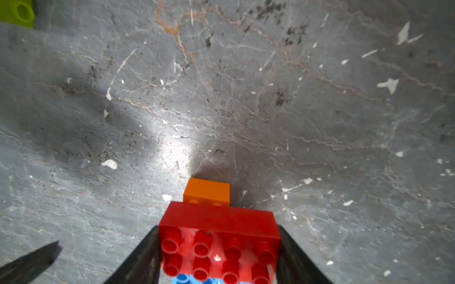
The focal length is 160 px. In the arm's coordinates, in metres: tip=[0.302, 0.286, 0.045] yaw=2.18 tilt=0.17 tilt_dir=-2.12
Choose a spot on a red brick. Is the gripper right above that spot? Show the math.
Red brick: at (219, 241)
Where the gripper would land: (220, 233)
Error right in the picture ≈ 0.000 m
Error up in the picture ≈ 0.006 m (as if seen from straight overhead; perspective puts the point's pixel below the landing spot)
Picture right, in the arm's axes = (cos(yaw), sin(yaw)) = (cos(2.18), sin(2.18)) = (-0.572, 0.820)
Picture up, in the arm's axes = (-sin(yaw), cos(yaw)) = (-0.820, -0.572)
Move = error right × picture right + error up × picture up = 0.000 × (-0.572, 0.820) + 0.006 × (-0.820, -0.572) = (-0.005, -0.003) m
New position = tip + move = (0.302, 0.286) + (-0.005, -0.003) = (0.297, 0.283) m
Distance to move = √((-0.005)² + (-0.003)²) = 0.006 m
Lined up (within 0.02 m)? 0.006 < 0.02, so yes
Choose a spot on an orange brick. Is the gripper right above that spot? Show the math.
Orange brick: at (207, 192)
Where the gripper would land: (220, 233)
Error right in the picture ≈ -0.011 m
Error up in the picture ≈ 0.014 m
Picture right, in the arm's axes = (cos(yaw), sin(yaw)) = (cos(2.18), sin(2.18)) = (-0.572, 0.820)
Picture up, in the arm's axes = (-sin(yaw), cos(yaw)) = (-0.820, -0.572)
Move = error right × picture right + error up × picture up = -0.011 × (-0.572, 0.820) + 0.014 × (-0.820, -0.572) = (-0.005, -0.017) m
New position = tip + move = (0.302, 0.286) + (-0.005, -0.017) = (0.297, 0.269) m
Distance to move = √((-0.005)² + (-0.017)²) = 0.018 m
Lined up (within 0.02 m)? 0.018 < 0.02, so yes
